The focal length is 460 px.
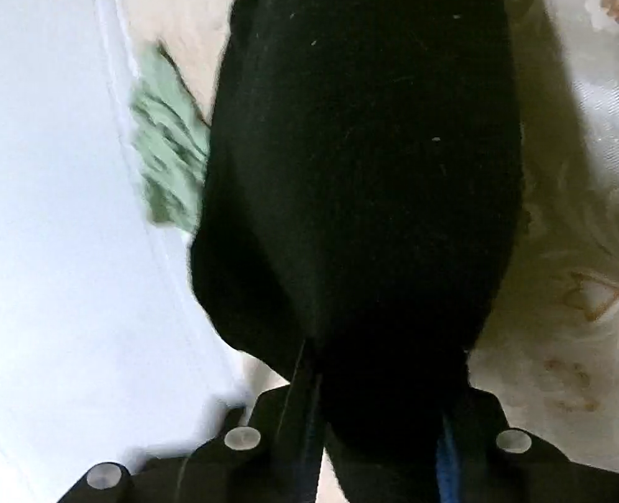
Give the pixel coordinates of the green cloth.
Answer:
(170, 151)

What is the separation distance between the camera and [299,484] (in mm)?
65

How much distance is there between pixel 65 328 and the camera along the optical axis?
0.622m

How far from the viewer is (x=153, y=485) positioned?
0.063 metres

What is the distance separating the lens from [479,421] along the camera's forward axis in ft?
0.237

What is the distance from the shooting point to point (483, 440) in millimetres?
67

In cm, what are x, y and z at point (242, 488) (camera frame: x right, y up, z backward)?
(-1.1, -3.5, -6.2)

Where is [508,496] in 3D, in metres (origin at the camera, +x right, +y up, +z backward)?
(0.027, -0.036, -0.055)

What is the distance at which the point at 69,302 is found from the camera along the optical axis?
0.626 metres

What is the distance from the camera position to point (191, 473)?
60 mm

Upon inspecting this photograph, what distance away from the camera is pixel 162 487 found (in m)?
0.063
